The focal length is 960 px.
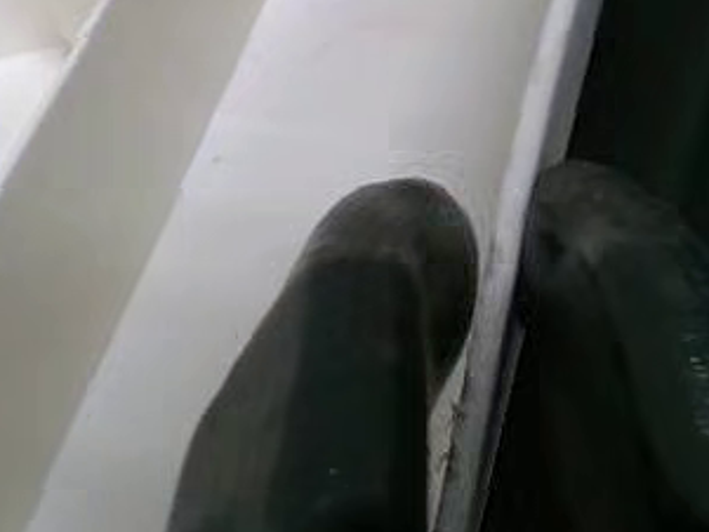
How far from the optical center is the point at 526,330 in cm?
9.0

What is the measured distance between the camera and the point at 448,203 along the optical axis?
9.0 cm

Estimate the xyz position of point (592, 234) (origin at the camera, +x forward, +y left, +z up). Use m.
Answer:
(0.079, -0.020, 0.003)

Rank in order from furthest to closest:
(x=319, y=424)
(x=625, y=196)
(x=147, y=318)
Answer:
(x=147, y=318)
(x=625, y=196)
(x=319, y=424)

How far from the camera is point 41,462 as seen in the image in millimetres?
135

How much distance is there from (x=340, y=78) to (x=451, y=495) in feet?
0.32

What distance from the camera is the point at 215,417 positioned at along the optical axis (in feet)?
0.23

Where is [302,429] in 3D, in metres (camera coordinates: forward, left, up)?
(0.062, 0.003, -0.010)

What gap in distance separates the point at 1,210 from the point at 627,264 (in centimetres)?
8.0

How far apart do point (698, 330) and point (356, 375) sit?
0.076 ft

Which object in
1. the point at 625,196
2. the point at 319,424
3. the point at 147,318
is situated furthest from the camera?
the point at 147,318

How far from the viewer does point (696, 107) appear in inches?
5.61

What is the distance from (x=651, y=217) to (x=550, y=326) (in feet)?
0.04

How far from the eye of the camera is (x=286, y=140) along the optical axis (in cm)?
15.8

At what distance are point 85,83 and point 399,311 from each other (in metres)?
0.08

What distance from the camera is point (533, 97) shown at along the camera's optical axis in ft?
0.35

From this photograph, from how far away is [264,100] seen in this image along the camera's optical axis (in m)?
0.16

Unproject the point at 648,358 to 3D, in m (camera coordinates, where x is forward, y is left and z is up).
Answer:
(0.066, -0.020, -0.006)

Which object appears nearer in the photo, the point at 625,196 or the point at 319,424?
the point at 319,424

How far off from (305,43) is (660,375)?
0.12 m

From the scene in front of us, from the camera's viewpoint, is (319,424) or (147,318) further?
(147,318)

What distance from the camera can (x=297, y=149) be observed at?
0.16m
